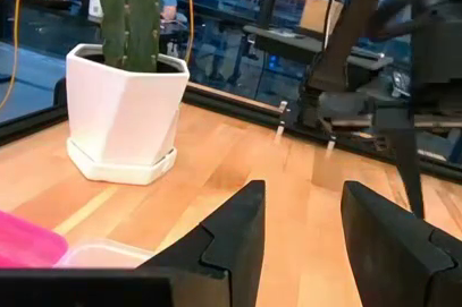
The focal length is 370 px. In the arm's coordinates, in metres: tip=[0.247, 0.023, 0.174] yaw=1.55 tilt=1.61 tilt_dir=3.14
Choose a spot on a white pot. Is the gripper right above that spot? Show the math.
White pot: at (124, 103)
Where the gripper would land: below the image
Offset right in the image ~ -0.153 m
Offset up in the image ~ 0.280 m
Image right, in the arm's axes = (cos(yaw), sin(yaw)) = (cos(1.55), sin(1.55)) = (0.021, 1.000)
Image up, in the arm's axes = (-sin(yaw), cos(yaw)) = (-1.000, 0.021)
Move = offset right * image right + offset up * image up = -0.153 * (0.021, 1.000) + 0.280 * (-1.000, 0.021) = (-0.283, -0.147) m
Goal = tip + move = (0.247, 0.023) + (-0.283, -0.147) = (-0.036, -0.124) m
Distance to move = sqrt((-0.283)**2 + (-0.147)**2) = 0.319 m
Lined up (within 0.02 m)? 0.319 >= 0.02, so no
